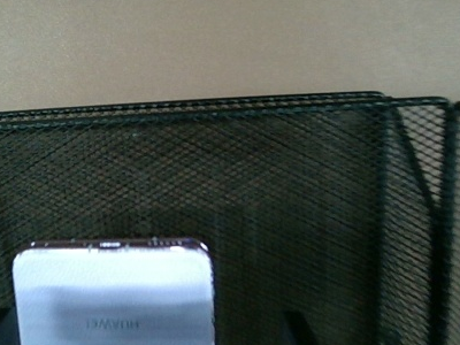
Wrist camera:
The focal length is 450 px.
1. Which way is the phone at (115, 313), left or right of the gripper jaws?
left
